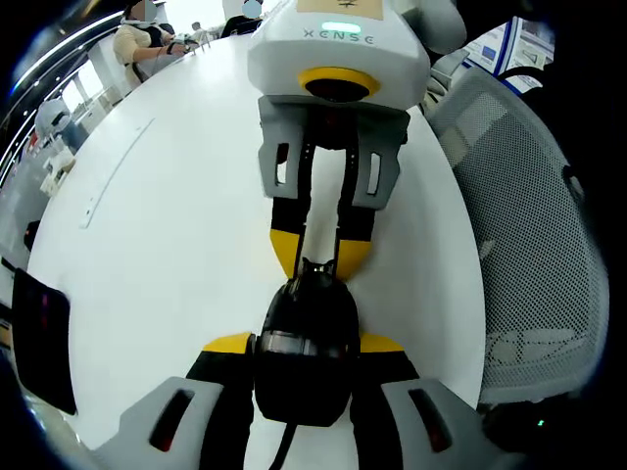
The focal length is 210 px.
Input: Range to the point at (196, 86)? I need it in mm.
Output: 385
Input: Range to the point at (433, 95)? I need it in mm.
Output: 1294
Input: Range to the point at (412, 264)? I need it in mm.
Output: 184
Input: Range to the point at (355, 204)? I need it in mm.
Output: 128
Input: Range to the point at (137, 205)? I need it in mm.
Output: 218
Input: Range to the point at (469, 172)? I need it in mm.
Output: 230
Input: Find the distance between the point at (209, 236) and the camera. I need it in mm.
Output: 201
